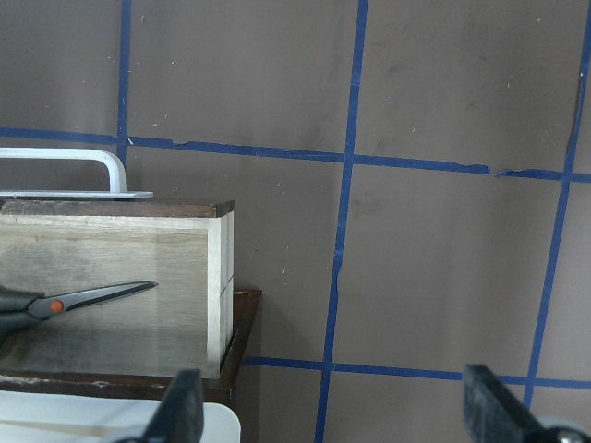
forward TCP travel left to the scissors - 17.2 centimetres
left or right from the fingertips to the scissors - left
